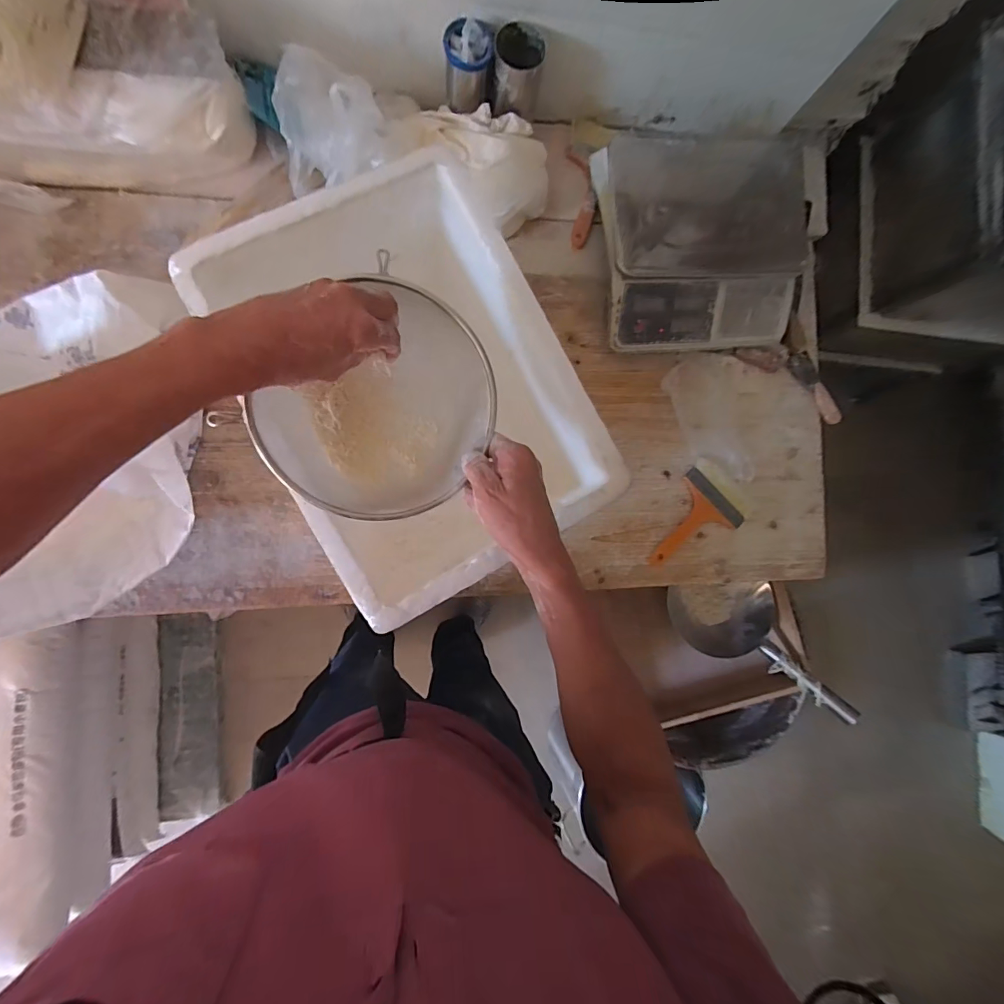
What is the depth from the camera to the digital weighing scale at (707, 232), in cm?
73.9
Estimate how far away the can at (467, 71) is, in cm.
66.1
